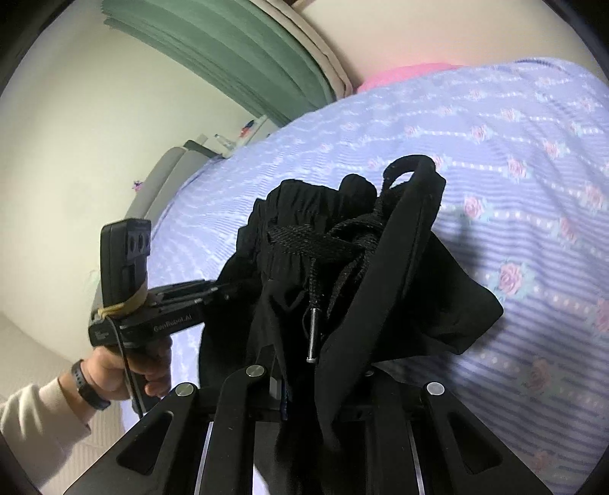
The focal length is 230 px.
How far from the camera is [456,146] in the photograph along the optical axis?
0.19 metres

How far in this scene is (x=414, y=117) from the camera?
0.820ft

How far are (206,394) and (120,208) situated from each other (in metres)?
2.03

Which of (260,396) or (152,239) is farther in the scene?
(152,239)

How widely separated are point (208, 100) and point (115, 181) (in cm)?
103.0

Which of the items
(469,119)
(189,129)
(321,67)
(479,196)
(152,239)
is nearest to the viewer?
(479,196)

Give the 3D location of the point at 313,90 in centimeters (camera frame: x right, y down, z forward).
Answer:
(3.7, -104.2, 113.0)

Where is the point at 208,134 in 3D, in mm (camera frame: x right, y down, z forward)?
(-830, -1088, 1648)

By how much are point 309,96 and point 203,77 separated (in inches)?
41.70

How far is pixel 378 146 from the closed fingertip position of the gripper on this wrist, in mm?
255

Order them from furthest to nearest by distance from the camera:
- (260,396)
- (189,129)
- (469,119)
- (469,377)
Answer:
1. (189,129)
2. (469,119)
3. (469,377)
4. (260,396)

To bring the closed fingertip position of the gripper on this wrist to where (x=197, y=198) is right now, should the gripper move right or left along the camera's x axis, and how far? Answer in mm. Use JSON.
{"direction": "left", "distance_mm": 589}

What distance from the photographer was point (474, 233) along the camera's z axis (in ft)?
0.47

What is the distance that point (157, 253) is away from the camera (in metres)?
1.15

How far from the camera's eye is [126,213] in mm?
1326

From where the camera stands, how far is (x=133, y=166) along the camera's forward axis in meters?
1.37

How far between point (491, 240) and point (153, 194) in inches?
70.41

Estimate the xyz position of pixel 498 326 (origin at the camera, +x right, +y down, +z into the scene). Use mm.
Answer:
(120, 40, 107)

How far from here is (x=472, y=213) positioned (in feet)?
0.49

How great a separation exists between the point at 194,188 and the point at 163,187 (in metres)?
0.36

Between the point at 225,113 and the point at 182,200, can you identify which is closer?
the point at 182,200

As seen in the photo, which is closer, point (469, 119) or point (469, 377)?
point (469, 377)

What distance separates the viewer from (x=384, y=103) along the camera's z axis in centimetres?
32.0

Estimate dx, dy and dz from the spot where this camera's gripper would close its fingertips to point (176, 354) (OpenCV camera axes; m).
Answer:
(-0.283, 0.161, 0.296)

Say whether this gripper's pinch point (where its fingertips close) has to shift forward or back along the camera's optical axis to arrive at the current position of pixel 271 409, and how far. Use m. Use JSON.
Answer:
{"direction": "back", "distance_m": 0.063}

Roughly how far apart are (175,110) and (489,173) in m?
2.14

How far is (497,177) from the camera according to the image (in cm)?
14.3
